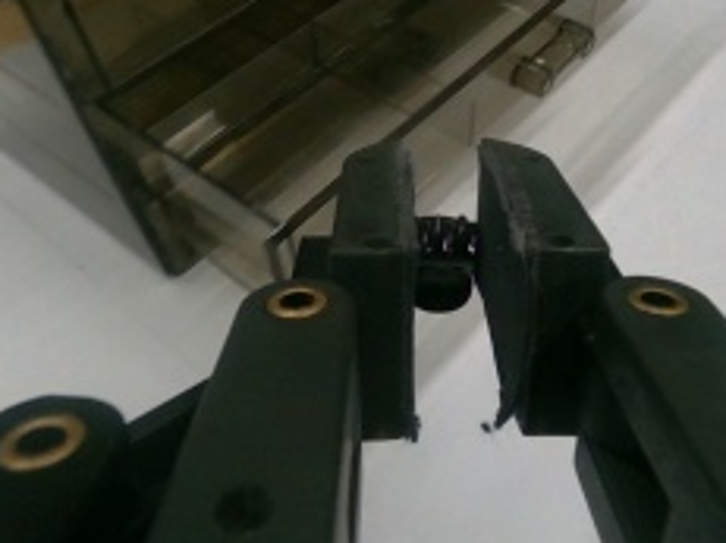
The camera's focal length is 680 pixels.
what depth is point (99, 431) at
6.3 cm.
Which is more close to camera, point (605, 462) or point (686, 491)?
Point (686, 491).
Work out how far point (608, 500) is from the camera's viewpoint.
7.8 cm.
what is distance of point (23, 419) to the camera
6.5 cm.
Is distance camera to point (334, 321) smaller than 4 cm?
Nope.
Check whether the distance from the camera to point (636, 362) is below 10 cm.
Yep.
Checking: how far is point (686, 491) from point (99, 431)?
5.2 cm.
